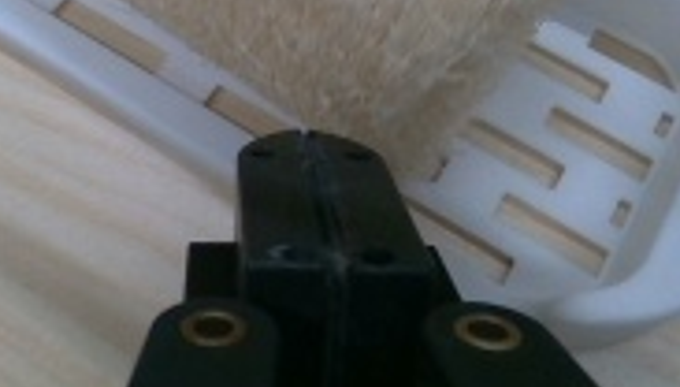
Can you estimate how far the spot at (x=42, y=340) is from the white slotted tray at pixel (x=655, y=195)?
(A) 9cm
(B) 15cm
A
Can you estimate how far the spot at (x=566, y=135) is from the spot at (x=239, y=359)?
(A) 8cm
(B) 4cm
A
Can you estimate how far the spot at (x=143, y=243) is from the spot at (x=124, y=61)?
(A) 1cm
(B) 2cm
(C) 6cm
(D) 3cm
D
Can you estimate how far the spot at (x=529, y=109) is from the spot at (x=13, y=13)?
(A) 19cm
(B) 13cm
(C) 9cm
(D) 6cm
C
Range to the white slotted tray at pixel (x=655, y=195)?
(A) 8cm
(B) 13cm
B
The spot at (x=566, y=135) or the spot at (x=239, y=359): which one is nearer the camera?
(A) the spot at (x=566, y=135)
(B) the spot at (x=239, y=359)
B
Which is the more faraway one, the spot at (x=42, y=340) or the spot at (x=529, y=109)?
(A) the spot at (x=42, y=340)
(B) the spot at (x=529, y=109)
B
